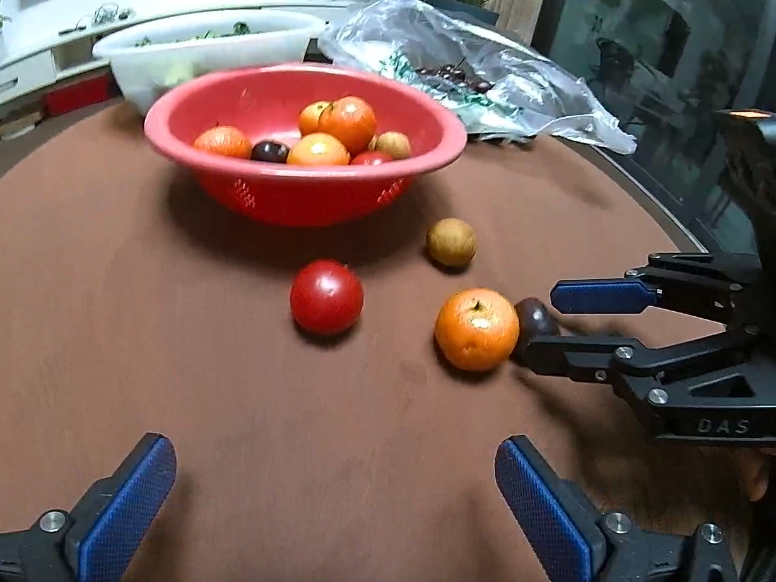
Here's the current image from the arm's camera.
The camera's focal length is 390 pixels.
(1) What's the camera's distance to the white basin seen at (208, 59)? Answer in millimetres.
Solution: 239
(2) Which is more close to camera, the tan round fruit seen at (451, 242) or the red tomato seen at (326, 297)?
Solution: red tomato
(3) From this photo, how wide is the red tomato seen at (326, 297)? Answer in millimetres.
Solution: 31
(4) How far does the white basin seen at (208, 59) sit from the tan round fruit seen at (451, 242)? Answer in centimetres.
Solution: 23.2
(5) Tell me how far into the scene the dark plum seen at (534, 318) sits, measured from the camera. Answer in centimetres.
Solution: 16.6
